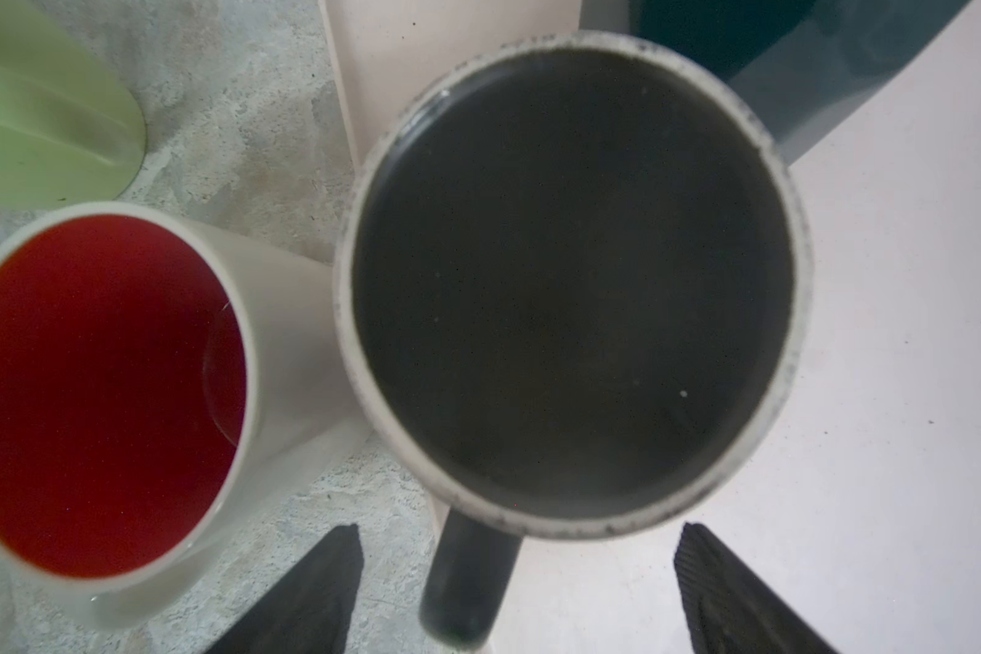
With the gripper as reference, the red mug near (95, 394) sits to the left.
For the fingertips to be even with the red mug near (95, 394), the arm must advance 3.9 centimetres.
